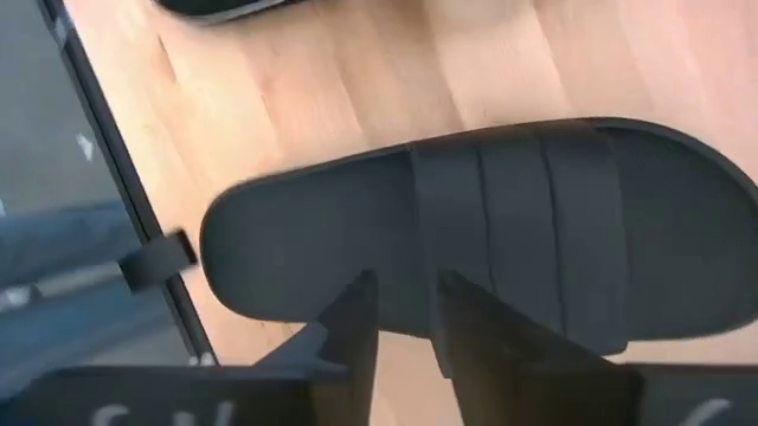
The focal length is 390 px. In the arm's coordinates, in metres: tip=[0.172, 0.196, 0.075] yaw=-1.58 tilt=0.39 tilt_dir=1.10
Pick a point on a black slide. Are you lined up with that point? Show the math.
Black slide: at (498, 231)
Going straight down, the gripper lands at: (441, 243)
Offset right in the image ≈ 0.021 m
Offset up in the image ≈ 0.006 m
Image right, in the arm's axes = (cos(yaw), sin(yaw)) = (cos(-1.58), sin(-1.58)) = (-0.009, -1.000)
Image up, in the arm's axes = (-sin(yaw), cos(yaw)) = (1.000, -0.009)
Move = offset right * image right + offset up * image up = 0.021 * (-0.009, -1.000) + 0.006 * (1.000, -0.009) = (0.006, -0.021) m
Target = tip + move = (0.172, 0.196) + (0.006, -0.021) = (0.178, 0.175) m
Length of the move = sqrt(0.006^2 + (-0.021)^2) = 0.022 m
Lined up (within 0.02 m)? 0.022 >= 0.02, so no
